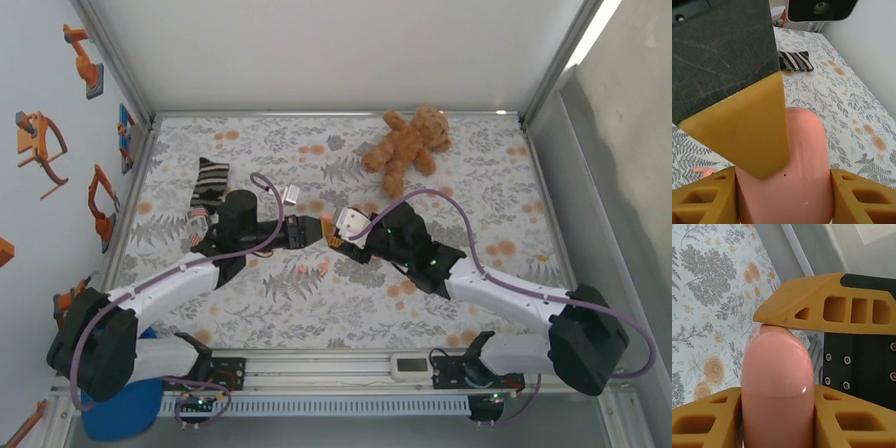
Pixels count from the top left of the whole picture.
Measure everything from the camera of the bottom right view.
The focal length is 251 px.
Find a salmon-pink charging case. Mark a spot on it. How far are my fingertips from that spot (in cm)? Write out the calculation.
Where the fingertips would meet: pixel (775, 398), depth ≈ 9.3 cm
Salmon-pink charging case: pixel (777, 394), depth ≈ 6.5 cm
Ahead = object depth - fingertip depth = 6.5 - 9.3 = -2.8 cm
Right of the fingertips ≈ 0.0 cm
Down from the fingertips ≈ -1.2 cm
Total distance = √(ahead² + right² + down²) = √((-2.8)² + 0.0² + (-1.2)²) = 3.0 cm
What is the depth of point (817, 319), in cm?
9.9
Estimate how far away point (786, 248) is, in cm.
77.8
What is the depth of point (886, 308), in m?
0.112
